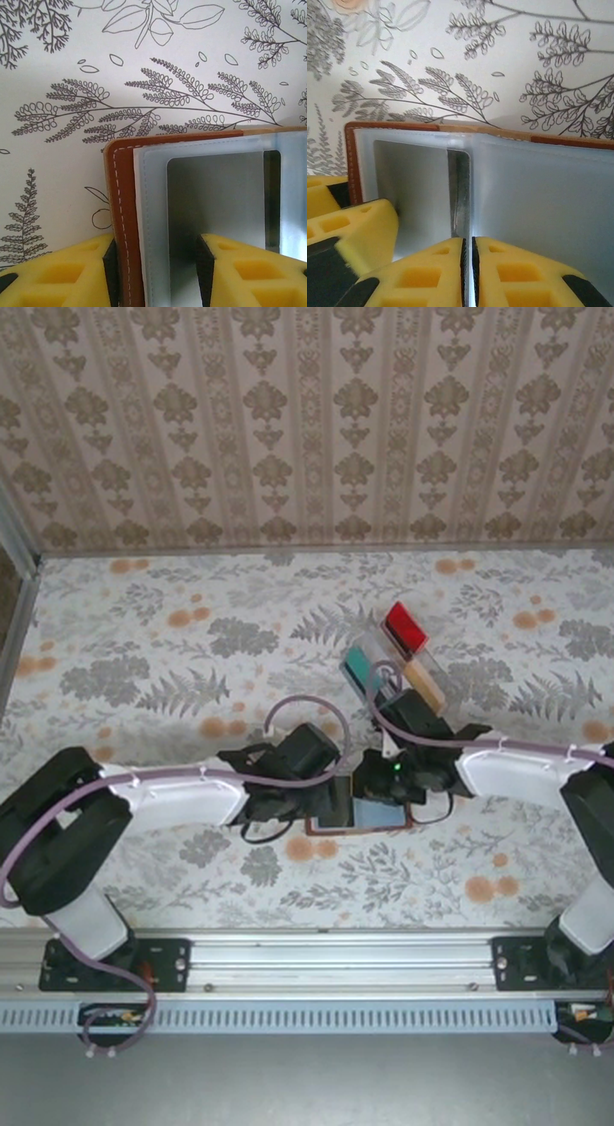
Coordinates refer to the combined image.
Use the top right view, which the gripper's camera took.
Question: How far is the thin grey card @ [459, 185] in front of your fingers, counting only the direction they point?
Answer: 15 millimeters

